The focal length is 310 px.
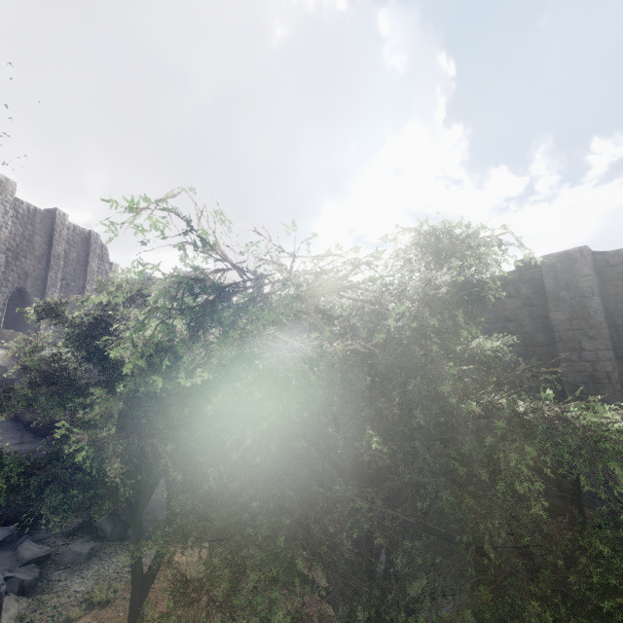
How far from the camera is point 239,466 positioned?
16.9 feet

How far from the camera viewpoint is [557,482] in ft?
33.8

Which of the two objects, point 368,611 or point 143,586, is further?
point 143,586

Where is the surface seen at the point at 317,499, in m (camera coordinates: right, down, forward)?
(0.10, 2.92, 4.83)

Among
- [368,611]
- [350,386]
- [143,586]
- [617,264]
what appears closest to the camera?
[350,386]

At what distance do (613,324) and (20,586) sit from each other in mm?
22143

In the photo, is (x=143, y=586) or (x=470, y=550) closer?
(x=470, y=550)

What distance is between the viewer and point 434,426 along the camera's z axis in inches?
184

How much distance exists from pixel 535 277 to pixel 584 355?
121 inches

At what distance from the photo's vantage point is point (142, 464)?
870cm

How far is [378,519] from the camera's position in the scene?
17.3 feet

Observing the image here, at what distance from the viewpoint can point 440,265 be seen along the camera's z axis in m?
4.78

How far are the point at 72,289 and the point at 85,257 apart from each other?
12.5 feet

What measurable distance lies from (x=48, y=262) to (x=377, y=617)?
34.6 meters

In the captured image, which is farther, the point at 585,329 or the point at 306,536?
the point at 585,329

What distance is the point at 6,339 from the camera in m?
19.9

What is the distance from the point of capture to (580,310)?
32.6 feet

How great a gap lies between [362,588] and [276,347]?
4.49m

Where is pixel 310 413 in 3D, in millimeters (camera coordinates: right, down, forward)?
(-20, 1361, 4168)

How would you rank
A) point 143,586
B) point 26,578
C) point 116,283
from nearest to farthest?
point 116,283 → point 143,586 → point 26,578

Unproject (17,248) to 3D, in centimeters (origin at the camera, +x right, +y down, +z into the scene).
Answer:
(-2372, -506, 2509)

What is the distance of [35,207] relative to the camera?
26766 mm

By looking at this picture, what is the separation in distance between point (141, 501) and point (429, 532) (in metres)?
9.65
